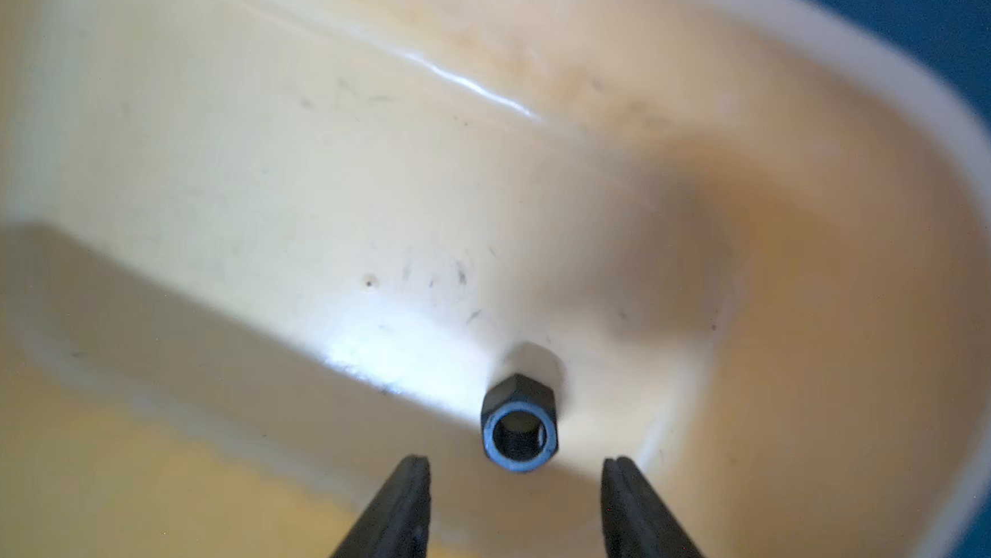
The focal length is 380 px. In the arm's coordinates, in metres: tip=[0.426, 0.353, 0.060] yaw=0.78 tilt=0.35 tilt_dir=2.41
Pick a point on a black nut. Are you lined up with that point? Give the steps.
Black nut: pixel (520, 426)
Spot straight below the gripper: (510, 415)
Error right in the picture ≈ 0.004 m
Error up in the picture ≈ -0.004 m
Picture right, in the arm's axes = (cos(yaw), sin(yaw)) = (cos(0.78), sin(0.78)) = (0.711, 0.703)
Picture up, in the arm's axes = (-sin(yaw), cos(yaw)) = (-0.703, 0.711)
Move = error right · picture right + error up · picture up = 0.004 · (0.711, 0.703) + (-0.004) · (-0.703, 0.711) = (0.006, 0.000) m
Goal = tip + move = (0.426, 0.353) + (0.006, 0.000) = (0.432, 0.353) m
Length of the move = √(0.006² + 0.000²) = 0.006 m
Lined up (within 0.02 m)? 0.006 < 0.02, so yes
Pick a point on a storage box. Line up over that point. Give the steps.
Storage box: pixel (306, 168)
Spot straight below the gripper: (510, 415)
Error right in the picture ≈ -0.065 m
Error up in the picture ≈ 0.076 m
Picture right, in the arm's axes = (cos(yaw), sin(yaw)) = (cos(0.78), sin(0.78)) = (0.711, 0.703)
Picture up, in the arm's axes = (-sin(yaw), cos(yaw)) = (-0.703, 0.711)
Move = error right · picture right + error up · picture up = -0.065 · (0.711, 0.703) + 0.076 · (-0.703, 0.711) = (-0.100, 0.008) m
Goal = tip + move = (0.426, 0.353) + (-0.100, 0.008) = (0.326, 0.361) m
Length of the move = √((-0.100)² + 0.008²) = 0.100 m
Lined up before the move (within 0.02 m)? 0.100 ≥ 0.02, so no
